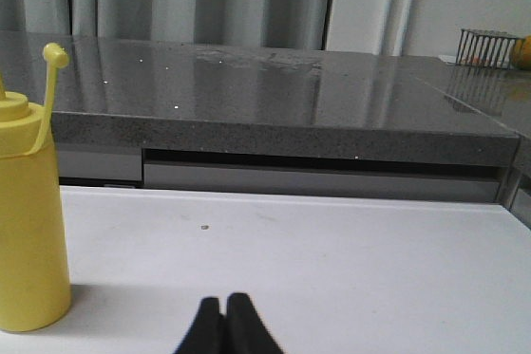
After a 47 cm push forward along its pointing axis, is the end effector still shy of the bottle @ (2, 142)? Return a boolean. false
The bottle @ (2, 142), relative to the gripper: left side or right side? left
